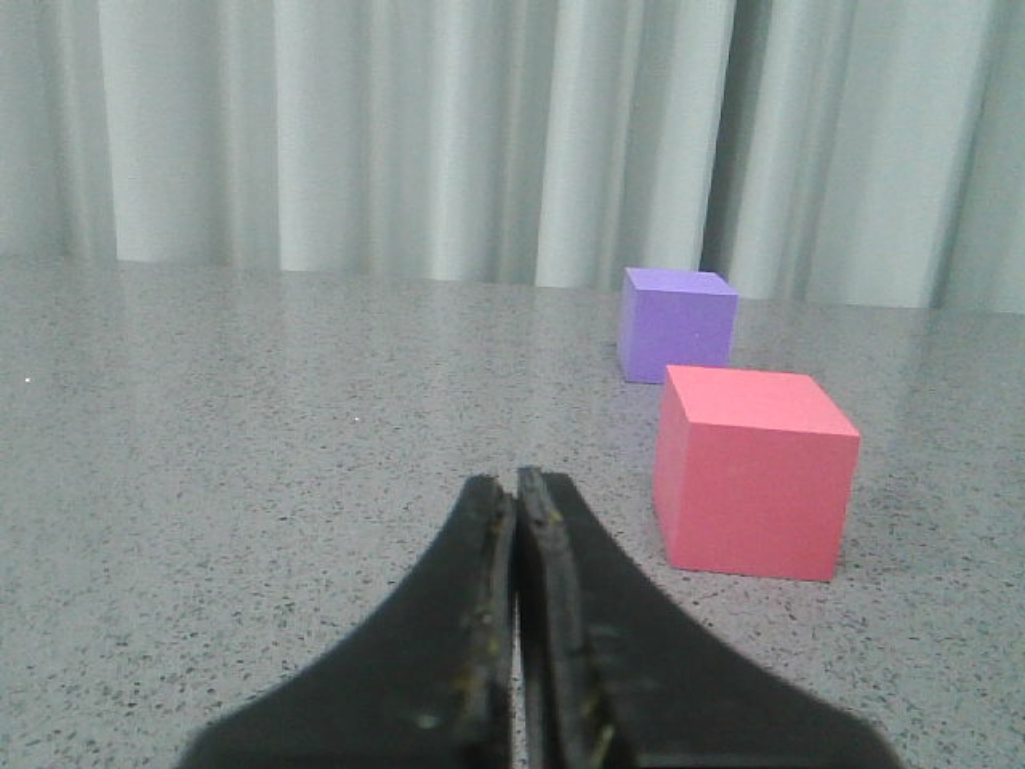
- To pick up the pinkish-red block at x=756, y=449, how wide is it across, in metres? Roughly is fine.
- 0.08 metres
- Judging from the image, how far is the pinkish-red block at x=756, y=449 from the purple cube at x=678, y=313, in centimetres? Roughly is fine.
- 20 centimetres
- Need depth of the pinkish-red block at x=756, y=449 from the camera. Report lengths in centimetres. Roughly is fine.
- 28 centimetres
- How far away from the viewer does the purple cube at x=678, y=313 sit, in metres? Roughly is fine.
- 0.47 metres
